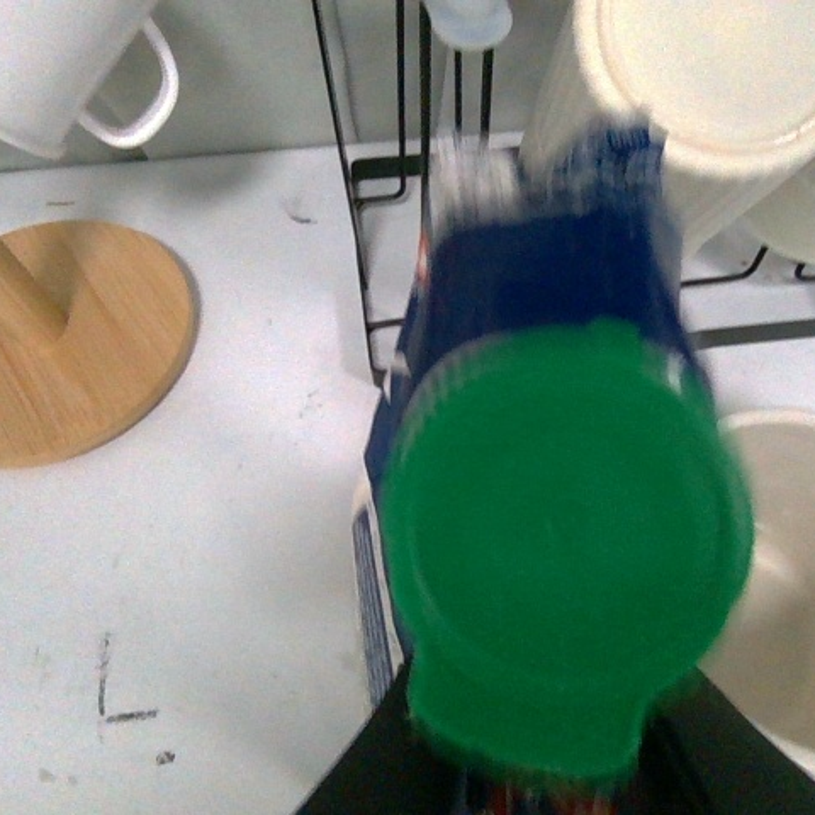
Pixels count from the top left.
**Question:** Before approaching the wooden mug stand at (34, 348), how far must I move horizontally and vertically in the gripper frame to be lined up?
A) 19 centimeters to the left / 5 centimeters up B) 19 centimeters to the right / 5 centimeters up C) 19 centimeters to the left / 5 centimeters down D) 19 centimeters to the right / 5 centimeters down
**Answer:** C

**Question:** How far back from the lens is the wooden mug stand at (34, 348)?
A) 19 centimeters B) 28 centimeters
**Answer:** B

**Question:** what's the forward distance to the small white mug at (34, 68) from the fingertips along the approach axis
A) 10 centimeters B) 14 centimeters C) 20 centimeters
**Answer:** B

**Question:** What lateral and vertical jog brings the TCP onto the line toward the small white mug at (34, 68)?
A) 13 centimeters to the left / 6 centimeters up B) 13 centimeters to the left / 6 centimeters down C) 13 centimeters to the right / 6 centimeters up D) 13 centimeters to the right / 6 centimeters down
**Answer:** A

